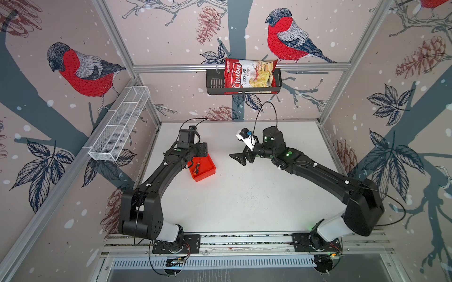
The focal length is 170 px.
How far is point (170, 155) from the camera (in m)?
0.608
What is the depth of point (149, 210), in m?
0.425
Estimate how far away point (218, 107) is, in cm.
119.6
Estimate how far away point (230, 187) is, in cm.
92.3
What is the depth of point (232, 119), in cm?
126.8
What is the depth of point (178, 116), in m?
1.239
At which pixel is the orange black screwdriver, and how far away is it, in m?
(195, 172), 0.954 m
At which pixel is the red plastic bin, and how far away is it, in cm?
(206, 170), 94.5 cm
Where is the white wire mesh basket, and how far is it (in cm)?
(123, 119), 81.5 cm
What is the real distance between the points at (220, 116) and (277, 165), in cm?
72.7
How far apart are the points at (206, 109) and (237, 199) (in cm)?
64.6
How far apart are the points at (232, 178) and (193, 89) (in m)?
0.605
